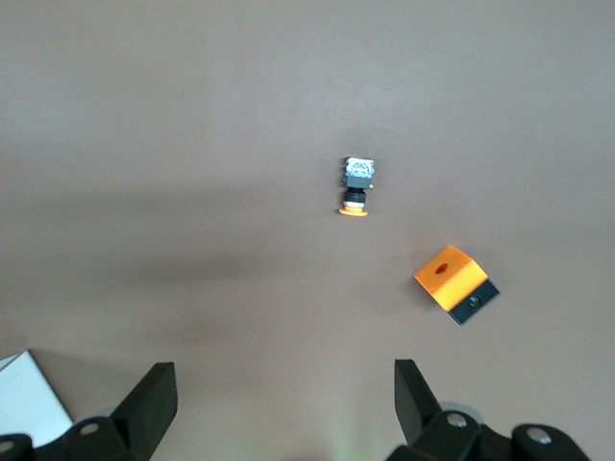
Compute the depth of pixel (159, 64) in camera coordinates.
=> It's 46.6 cm away.
From where this photo was taken, how far away is pixel (497, 320)?
=> Close to 58.9 cm.
How far is pixel (273, 305) from where the picture was taken?
=> It's 56.0 cm away.
What's the range from the camera to pixel (416, 81)?
=> Estimated at 48.9 cm.
